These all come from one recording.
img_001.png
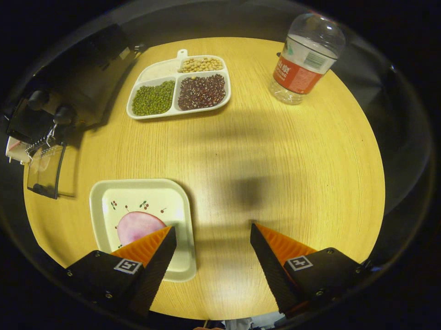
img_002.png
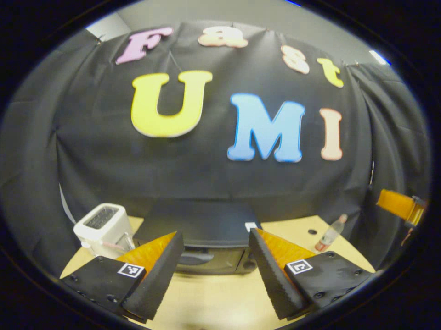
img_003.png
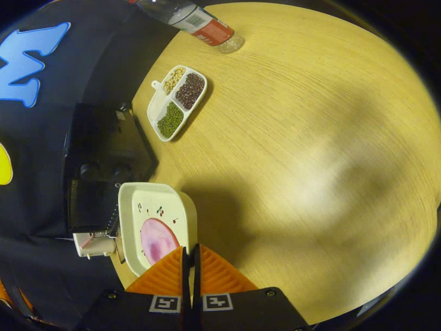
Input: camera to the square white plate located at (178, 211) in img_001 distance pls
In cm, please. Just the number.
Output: 15.2
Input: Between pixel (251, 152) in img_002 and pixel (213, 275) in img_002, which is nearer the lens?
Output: pixel (213, 275) in img_002
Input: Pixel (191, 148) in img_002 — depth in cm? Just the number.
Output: 56.3
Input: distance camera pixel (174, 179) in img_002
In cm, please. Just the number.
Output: 59.3
